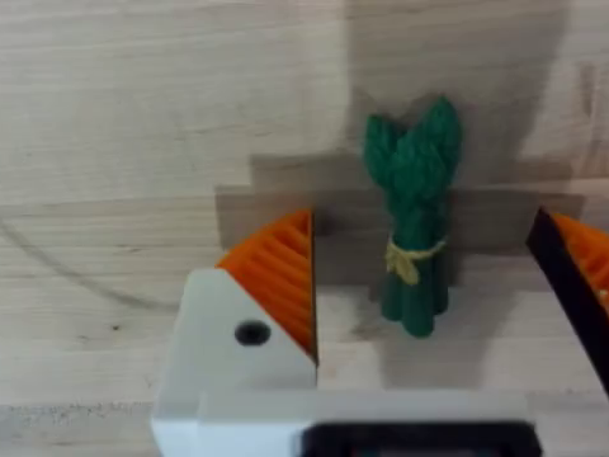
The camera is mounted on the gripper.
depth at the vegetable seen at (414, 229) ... 0.165 m.
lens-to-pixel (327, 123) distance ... 0.136 m.
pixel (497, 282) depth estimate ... 0.166 m.
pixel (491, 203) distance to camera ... 0.148 m.
